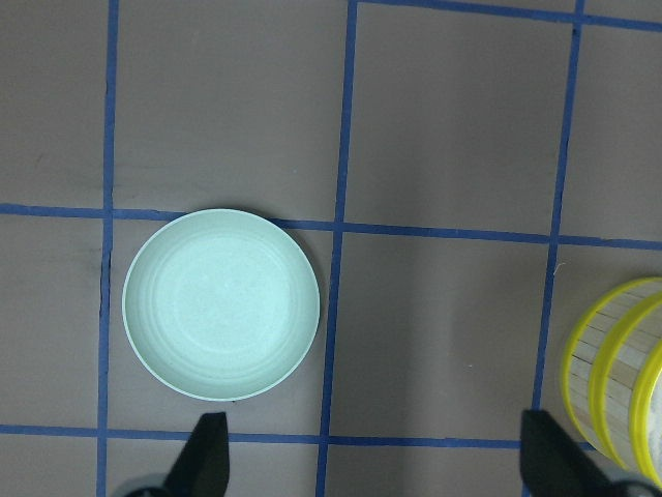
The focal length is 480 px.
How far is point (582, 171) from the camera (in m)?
0.533
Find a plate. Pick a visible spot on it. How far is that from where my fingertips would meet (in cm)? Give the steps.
Where the fingertips would meet: at (370, 422), depth ≈ 16.0 cm
Plate: at (221, 302), depth ≈ 51.4 cm
Forward = object depth − fingertip depth = 51.4 − 16.0 = 35.4 cm
Right of the fingertips ≈ -13.4 cm
Down from the fingertips ≈ 0.1 cm
Straight-line distance = √(forward² + right² + down²) = √(35.4² + (-13.4)² + 0.1²) = 37.9 cm
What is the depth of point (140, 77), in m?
0.491
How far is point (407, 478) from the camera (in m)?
0.551
